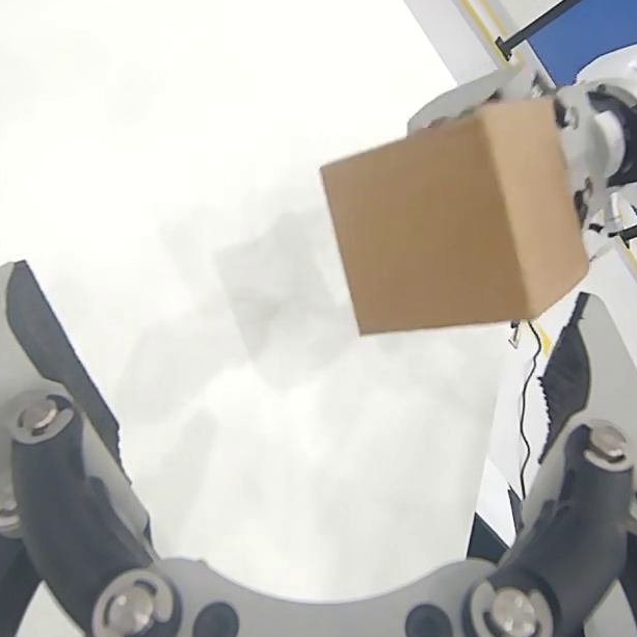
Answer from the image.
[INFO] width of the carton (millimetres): 106
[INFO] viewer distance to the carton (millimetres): 189
